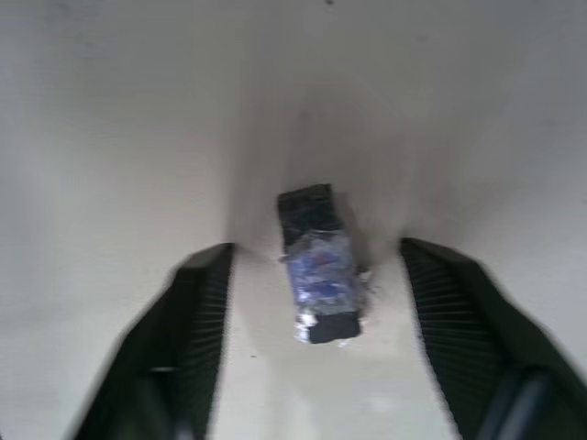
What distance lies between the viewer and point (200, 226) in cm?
11.3

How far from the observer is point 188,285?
0.245 feet

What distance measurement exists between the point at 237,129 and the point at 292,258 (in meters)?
0.039

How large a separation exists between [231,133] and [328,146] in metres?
0.028

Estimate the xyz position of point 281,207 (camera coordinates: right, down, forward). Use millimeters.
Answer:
(-2, -3, 103)

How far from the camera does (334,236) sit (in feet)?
0.321

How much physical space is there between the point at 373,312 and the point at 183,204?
0.229 feet

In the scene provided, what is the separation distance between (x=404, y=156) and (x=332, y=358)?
0.233 feet

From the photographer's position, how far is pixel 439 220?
11.2 centimetres

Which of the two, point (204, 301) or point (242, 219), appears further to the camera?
point (242, 219)

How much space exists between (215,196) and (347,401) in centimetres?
8.7

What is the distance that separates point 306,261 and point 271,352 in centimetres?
4.4

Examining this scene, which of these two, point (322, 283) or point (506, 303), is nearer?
point (506, 303)

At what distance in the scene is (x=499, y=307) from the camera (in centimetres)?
6.8

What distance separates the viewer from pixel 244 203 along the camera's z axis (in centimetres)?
11.1

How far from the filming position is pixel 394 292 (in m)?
0.118

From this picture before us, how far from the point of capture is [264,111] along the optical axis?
0.101 metres

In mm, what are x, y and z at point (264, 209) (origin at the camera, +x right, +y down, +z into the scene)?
(-8, -3, 112)

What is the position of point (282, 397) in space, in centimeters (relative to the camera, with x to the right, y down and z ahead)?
(-0.2, 6.5, 13.1)

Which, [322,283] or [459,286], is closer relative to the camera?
[459,286]

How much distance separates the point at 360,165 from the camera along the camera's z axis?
107 mm
